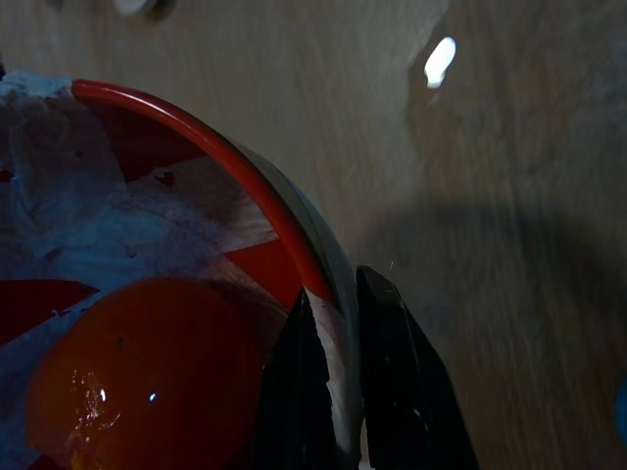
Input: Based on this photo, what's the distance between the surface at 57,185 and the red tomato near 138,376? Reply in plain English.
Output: Roughly 0.066m in a straight line.
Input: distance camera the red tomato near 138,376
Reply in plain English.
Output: Roughly 0.097m.
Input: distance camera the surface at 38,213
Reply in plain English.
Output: Approximately 0.127m.
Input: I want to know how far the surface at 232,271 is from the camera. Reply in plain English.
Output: Roughly 0.137m.
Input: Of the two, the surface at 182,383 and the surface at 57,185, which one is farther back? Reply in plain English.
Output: The surface at 57,185 is further away.
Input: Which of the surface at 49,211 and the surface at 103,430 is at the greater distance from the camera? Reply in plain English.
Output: The surface at 49,211 is further away.
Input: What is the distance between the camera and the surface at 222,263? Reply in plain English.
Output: 0.138m, roughly.
